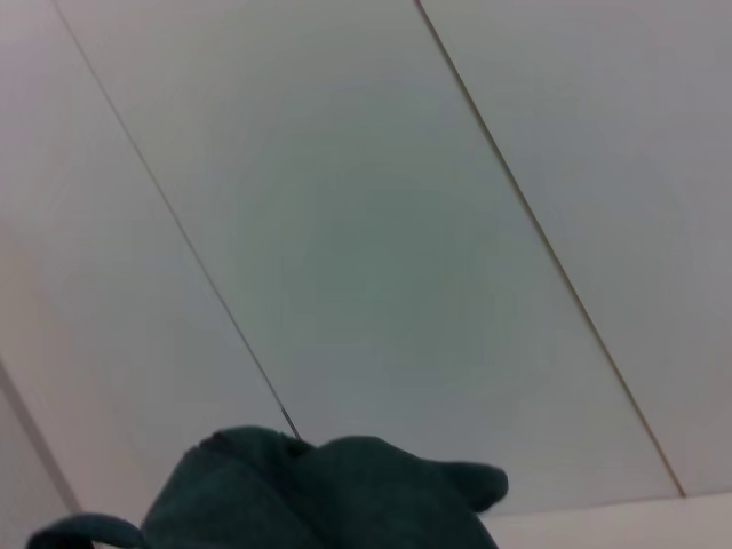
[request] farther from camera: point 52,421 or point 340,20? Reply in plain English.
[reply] Point 52,421 is further.
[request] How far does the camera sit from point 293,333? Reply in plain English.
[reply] I'd estimate 65.8cm.
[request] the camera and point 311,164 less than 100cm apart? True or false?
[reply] true
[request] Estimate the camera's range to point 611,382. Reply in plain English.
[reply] About 47.3cm from the camera.
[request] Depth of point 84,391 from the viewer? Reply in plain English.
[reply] I'd estimate 100.1cm.
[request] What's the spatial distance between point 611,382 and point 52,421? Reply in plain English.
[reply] My estimate is 95.7cm.
